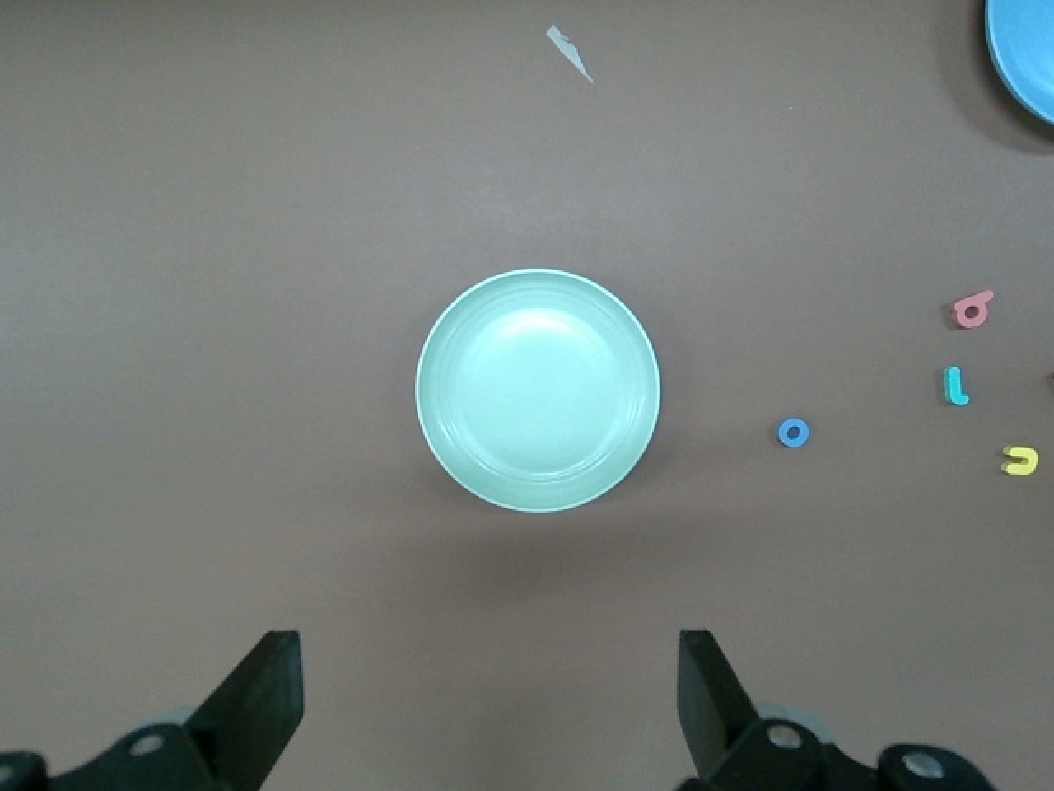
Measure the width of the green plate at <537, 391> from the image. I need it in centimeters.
19.8 cm
